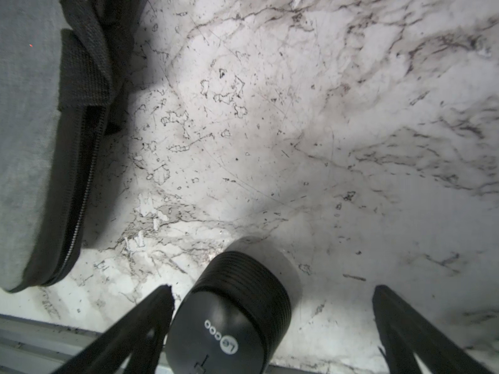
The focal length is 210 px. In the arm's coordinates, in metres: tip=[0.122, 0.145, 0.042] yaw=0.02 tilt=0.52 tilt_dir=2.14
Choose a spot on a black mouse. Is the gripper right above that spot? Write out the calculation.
Black mouse: pixel (231, 321)
Going straight down, the gripper lands at: (293, 273)
Error right in the image ≈ -0.025 m
Error up in the image ≈ -0.014 m
Image right, in the arm's axes = (cos(yaw), sin(yaw)) = (cos(0.02), sin(0.02)) = (1.000, 0.020)
Image up, in the arm's axes = (-sin(yaw), cos(yaw)) = (-0.020, 1.000)
Move = error right × image right + error up × image up = -0.025 × (1.000, 0.020) + (-0.014) × (-0.020, 1.000) = (-0.025, -0.015) m
Target = tip + move = (0.122, 0.145) + (-0.025, -0.015) = (0.097, 0.130) m
Distance to move = √((-0.025)² + (-0.015)²) = 0.029 m
Lined up (within 0.02 m)? 0.029 ≥ 0.02, so no
